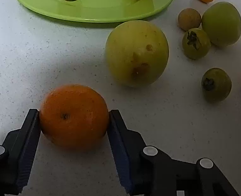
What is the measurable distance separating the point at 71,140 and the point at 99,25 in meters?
0.132

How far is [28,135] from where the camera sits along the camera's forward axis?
0.086 metres

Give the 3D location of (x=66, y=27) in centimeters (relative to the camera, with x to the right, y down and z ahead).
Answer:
(-5.3, -7.1, 18.3)

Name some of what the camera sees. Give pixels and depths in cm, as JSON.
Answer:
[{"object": "orange", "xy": [74, 116], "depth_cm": 10.1}]

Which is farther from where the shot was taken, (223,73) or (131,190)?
(223,73)

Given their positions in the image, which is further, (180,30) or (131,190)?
(180,30)

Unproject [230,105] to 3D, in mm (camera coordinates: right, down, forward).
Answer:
(106, 11, 163)

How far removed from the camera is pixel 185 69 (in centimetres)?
17.6

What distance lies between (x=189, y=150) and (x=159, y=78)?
6.6 cm

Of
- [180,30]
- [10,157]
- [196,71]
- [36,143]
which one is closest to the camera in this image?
[10,157]

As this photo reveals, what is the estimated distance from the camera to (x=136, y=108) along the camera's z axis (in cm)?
14.9

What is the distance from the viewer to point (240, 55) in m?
0.202

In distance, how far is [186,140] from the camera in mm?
141

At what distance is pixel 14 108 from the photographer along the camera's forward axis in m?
0.131

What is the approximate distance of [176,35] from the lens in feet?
0.654

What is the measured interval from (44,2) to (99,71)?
0.330 feet

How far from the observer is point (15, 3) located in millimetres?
196

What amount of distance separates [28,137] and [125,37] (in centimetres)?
8.6
